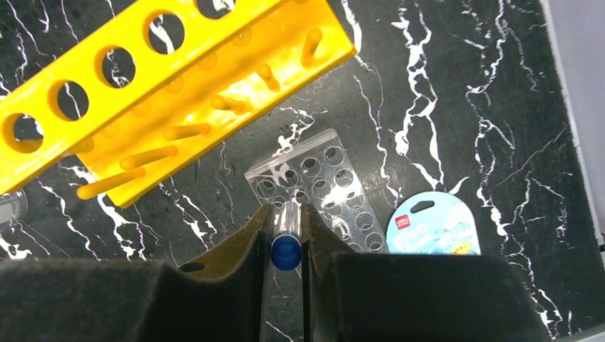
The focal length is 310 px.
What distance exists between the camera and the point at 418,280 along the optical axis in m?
0.032

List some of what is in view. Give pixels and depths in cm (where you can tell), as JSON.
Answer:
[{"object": "blue-capped tube", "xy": [286, 251], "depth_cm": 13.8}, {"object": "clear well plate", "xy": [321, 188]}, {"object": "yellow holed rack", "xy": [178, 78]}, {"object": "pale blue card packet", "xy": [431, 224], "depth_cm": 27.3}]

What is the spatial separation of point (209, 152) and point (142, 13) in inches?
4.85

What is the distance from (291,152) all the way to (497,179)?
18.3cm

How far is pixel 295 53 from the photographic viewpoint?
0.233 metres

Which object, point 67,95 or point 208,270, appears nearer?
point 208,270

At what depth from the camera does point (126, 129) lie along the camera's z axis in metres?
0.241

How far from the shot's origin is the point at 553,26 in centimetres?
24.8

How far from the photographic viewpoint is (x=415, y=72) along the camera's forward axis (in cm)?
25.2

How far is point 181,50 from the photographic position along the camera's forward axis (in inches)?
6.25

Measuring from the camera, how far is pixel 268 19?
0.744 ft

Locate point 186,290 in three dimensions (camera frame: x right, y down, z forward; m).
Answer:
(-0.016, 0.016, 0.042)

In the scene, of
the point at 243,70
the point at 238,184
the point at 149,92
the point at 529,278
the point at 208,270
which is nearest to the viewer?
the point at 208,270

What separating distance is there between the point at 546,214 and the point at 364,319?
0.329 metres

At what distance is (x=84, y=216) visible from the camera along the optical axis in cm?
26.8

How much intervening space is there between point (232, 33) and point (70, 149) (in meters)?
0.113

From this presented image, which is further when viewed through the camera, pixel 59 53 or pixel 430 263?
pixel 59 53

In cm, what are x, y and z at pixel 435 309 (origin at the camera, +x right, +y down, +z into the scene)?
(1.3, 1.3, 3.1)
